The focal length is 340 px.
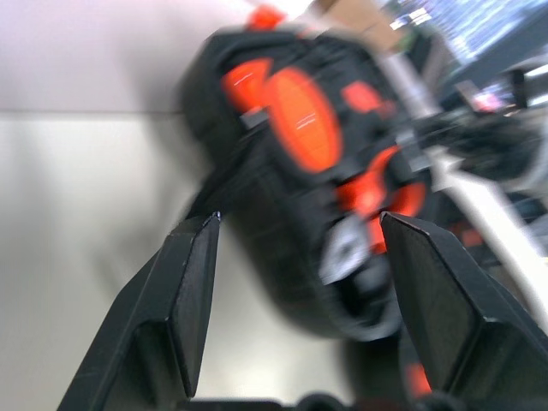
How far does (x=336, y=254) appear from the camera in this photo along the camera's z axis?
0.463 feet

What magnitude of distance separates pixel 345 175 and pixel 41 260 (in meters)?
0.130

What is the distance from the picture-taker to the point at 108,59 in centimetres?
15.2

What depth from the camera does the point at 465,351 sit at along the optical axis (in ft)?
0.207

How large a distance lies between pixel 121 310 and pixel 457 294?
0.211 feet

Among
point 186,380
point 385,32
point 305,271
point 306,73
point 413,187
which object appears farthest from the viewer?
point 385,32

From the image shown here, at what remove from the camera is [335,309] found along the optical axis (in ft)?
0.427

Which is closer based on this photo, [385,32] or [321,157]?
[321,157]

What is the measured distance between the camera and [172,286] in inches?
2.56

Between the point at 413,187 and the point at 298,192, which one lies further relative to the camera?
the point at 413,187

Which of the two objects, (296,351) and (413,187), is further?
(413,187)

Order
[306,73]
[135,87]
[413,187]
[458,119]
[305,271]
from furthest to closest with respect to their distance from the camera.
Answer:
[458,119] > [413,187] > [306,73] > [135,87] > [305,271]

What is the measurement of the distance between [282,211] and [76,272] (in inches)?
2.80

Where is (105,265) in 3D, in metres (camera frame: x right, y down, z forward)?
(-0.053, 0.018, 0.106)

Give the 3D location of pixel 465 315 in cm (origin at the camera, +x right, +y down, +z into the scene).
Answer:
(3.6, 2.0, 6.3)

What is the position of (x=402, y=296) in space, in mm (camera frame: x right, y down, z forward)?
(33, 23, 87)

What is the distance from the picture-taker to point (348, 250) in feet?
0.492

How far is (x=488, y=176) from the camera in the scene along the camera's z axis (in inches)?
12.21

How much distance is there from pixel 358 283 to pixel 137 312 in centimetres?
11.1

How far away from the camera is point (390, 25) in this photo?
1.832ft

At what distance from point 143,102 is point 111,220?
2.54 inches

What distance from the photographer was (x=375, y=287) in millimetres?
156

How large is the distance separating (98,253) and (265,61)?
11.6 centimetres
